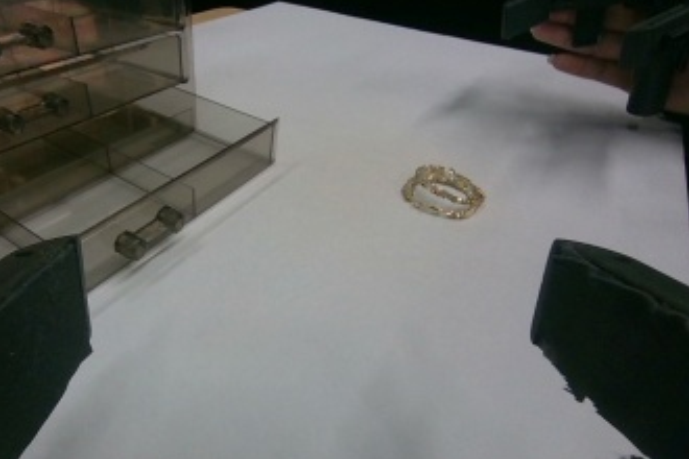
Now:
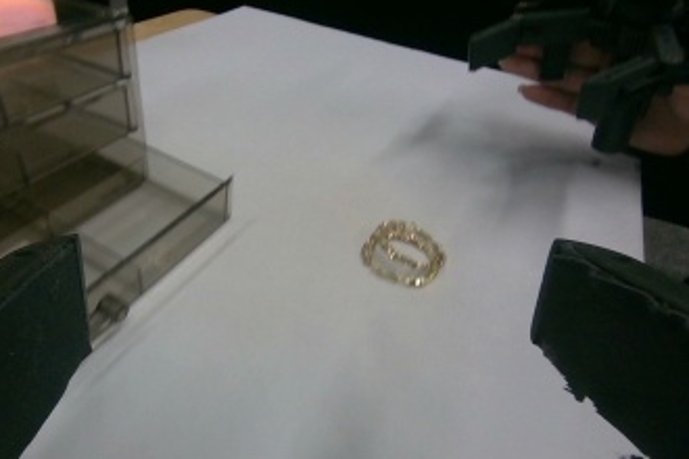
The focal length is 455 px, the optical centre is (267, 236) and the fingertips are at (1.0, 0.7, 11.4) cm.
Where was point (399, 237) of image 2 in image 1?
[439, 178]
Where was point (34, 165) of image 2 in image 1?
[97, 101]
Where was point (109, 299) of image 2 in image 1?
[167, 208]
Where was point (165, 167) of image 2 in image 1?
[213, 114]
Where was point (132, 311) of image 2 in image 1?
[186, 229]
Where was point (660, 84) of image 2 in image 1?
out of view
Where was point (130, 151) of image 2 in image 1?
[180, 101]
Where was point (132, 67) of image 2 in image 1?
[186, 24]
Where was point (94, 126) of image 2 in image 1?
[148, 74]
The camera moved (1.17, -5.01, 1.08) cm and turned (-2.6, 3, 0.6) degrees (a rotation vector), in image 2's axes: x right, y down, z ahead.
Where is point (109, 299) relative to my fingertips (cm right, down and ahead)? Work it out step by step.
In image 1: (167, 208)
Lens distortion: small
With the camera's turn undone = (167, 208) rotated by (2.6, -3, -0.6) degrees = (141, 188)
Shift in y = 188 − 299 = -111 px
Pixels from centre = 188 − 236 = -48 px
Depth = (focal length × move down − pixels from centre × move ahead) / shift = (455 × (-5.01) − (-48) × 1.08) / (-111) = (-2279.55 − (-51.84)) / (-111) = -2227.71 / (-111) = 20.1 cm
Right of the camera = (x − centre x) × depth / focal length = (109 − 267) × 20.1 / 455 = -7.0 cm
Down from the camera = (y − centre y) × depth / focal length = (299 − 236) × 20.1 / 455 = 2.8 cm
Offset = (right, down, depth) − fingertips = (-7.0, 2.8, 20.1) − (1.0, 0.7, 11.4) = (-8.0, 2.1, 8.7) cm
Between the fingers? no
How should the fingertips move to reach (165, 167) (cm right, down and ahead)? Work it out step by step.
In image 1: (213, 114)
Lens distortion: small
With the camera's turn undone = (213, 114) rotated by (2.6, -3, -0.6) degrees = (186, 91)
Shift in y = 91 − 167 = -76 px
Pixels from centre = 91 − 236 = -145 px
Depth = (focal length × move down − pixels from centre × move ahead) / shift = (455 × (-5.01) − (-145) × 1.08) / (-76) = (-2279.55 − (-156.6)) / (-76) = -2122.95 / (-76) = 27.9 cm
Right of the camera = (x − centre x) × depth / focal length = (165 − 267) × 27.9 / 455 = -6.3 cm
Down from the camera = (y − centre y) × depth / focal length = (167 − 236) × 27.9 / 455 = -4.2 cm
Offset = (right, down, depth) − fingertips = (-6.3, -4.2, 27.9) − (1.0, 0.7, 11.4) = (-7.3, -4.9, 16.5) cm
Between the fingers? no
